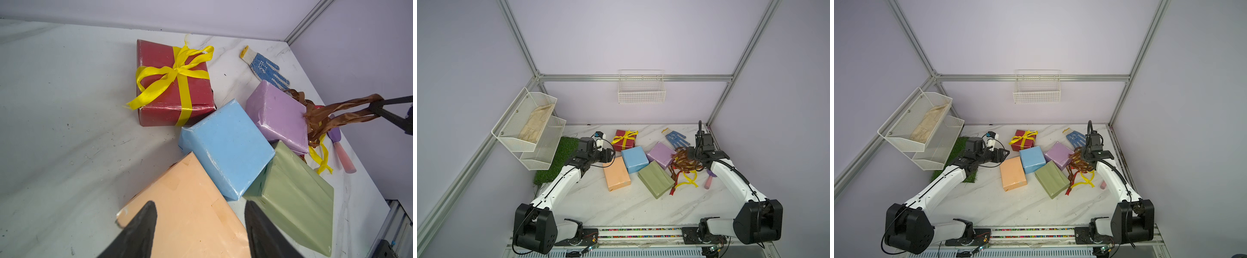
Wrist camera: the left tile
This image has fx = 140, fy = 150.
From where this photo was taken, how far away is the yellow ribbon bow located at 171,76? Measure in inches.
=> approximately 9.7 in
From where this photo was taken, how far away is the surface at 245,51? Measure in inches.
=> approximately 19.4 in
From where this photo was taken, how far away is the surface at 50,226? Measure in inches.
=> approximately 7.6 in
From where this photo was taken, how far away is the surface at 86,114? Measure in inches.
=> approximately 10.1 in
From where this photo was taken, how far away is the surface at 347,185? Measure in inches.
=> approximately 17.8 in
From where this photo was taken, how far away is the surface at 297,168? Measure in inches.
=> approximately 12.0 in
